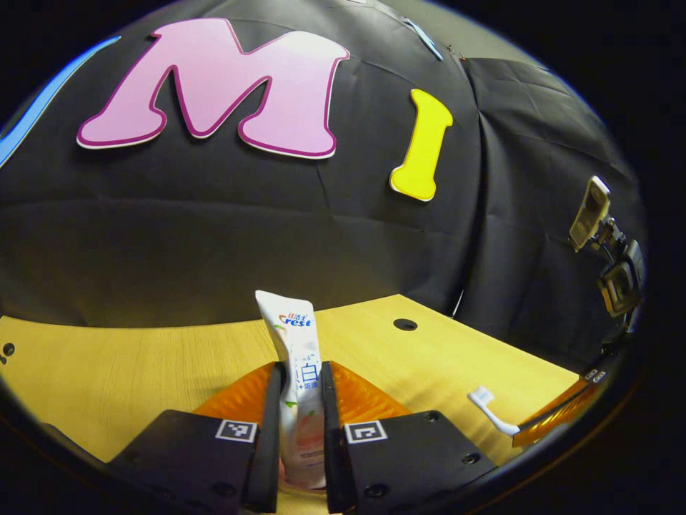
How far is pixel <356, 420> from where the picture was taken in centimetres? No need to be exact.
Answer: 7 centimetres.
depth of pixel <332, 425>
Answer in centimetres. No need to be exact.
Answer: 7 centimetres.
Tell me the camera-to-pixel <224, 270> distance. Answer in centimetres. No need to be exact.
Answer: 29 centimetres.
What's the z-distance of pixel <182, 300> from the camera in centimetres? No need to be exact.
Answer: 28 centimetres.
